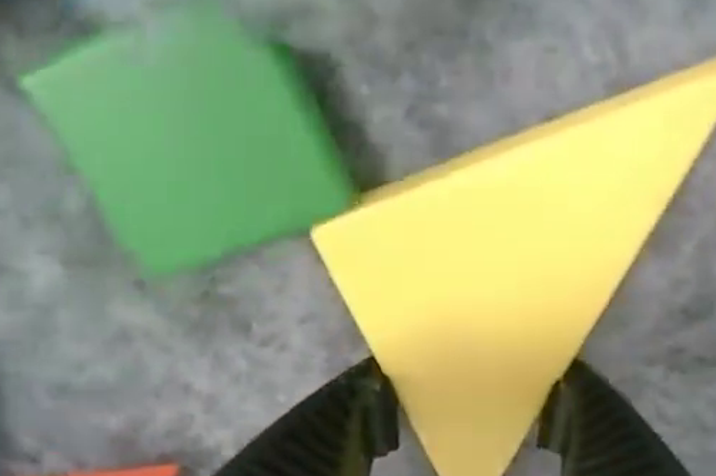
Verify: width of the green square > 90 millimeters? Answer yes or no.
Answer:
No
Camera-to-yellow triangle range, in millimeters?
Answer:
103 millimeters
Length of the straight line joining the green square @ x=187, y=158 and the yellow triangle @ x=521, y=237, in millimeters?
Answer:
52 millimeters
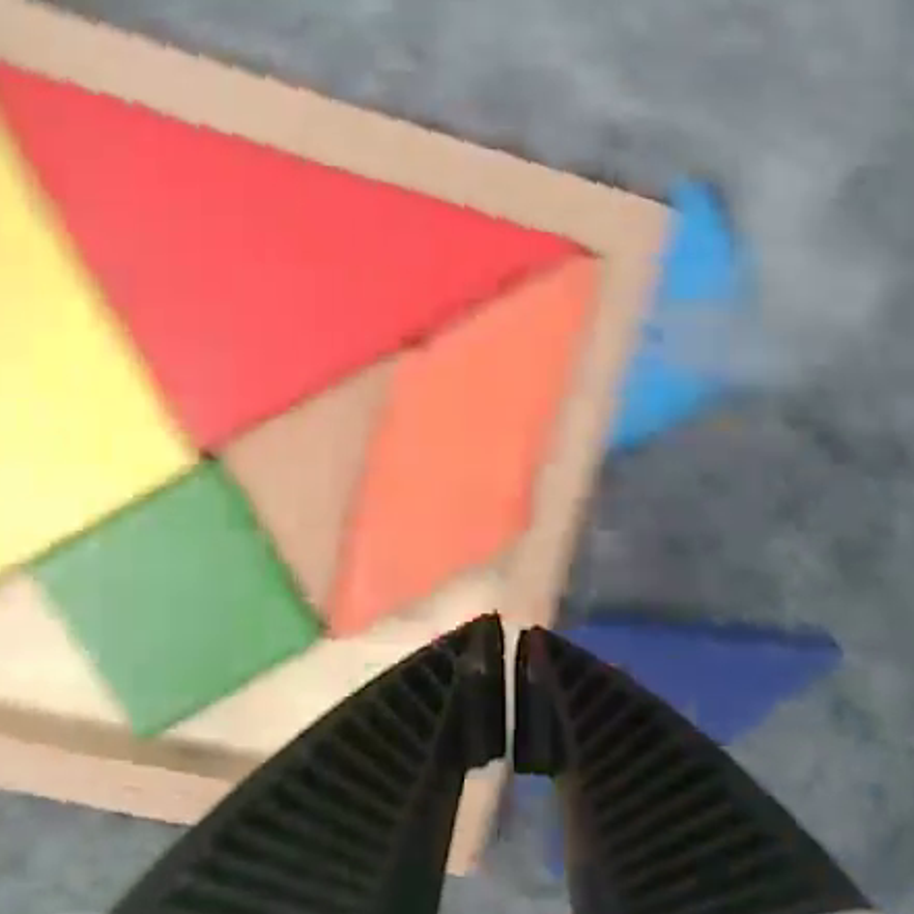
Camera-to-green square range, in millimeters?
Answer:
154 millimeters
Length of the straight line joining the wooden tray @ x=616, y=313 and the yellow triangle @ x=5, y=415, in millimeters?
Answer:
99 millimeters
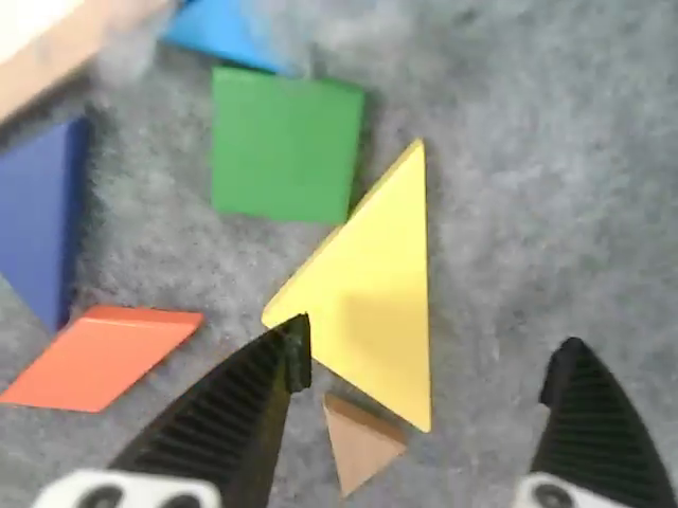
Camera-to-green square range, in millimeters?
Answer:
122 millimeters
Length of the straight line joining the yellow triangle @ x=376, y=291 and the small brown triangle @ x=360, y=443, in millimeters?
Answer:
65 millimeters
